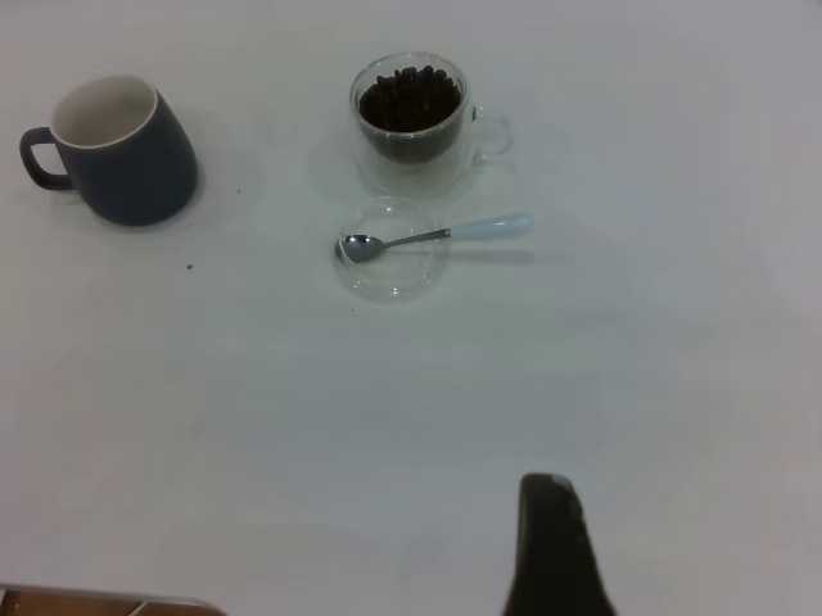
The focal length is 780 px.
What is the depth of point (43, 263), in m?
0.60
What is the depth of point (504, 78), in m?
0.67
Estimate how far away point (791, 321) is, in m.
0.53
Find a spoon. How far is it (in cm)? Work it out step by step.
Position in the image: (361, 249)
Edge pixels: (345, 250), (530, 226)
Size in the image = √((530 − 345)² + (250 − 226)²) = 187 px
Real size ≈ 13.9 cm
Depth = focal length × real size / size in the image = 780 × 13.9 / 187 = 58.0 cm
